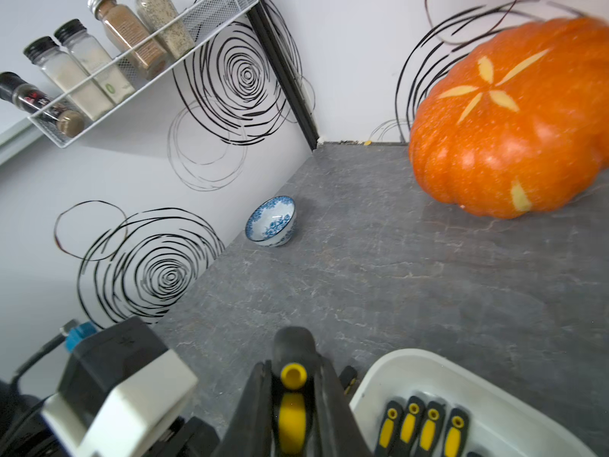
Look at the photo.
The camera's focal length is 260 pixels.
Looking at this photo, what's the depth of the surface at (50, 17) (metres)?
0.394
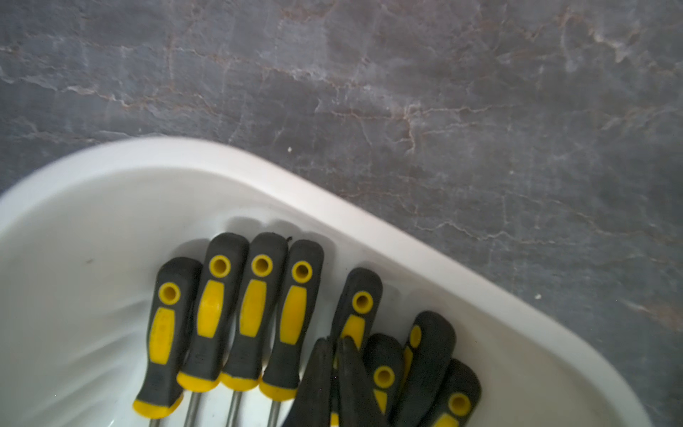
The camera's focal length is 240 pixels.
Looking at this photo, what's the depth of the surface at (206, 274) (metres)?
0.094
